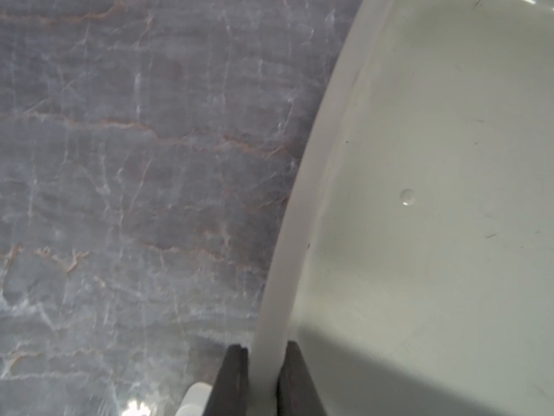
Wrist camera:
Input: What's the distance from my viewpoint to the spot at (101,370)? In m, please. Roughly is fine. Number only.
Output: 0.13
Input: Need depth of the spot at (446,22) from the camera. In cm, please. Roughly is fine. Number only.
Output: 15
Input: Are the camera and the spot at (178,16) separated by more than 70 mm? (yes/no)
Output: Yes.
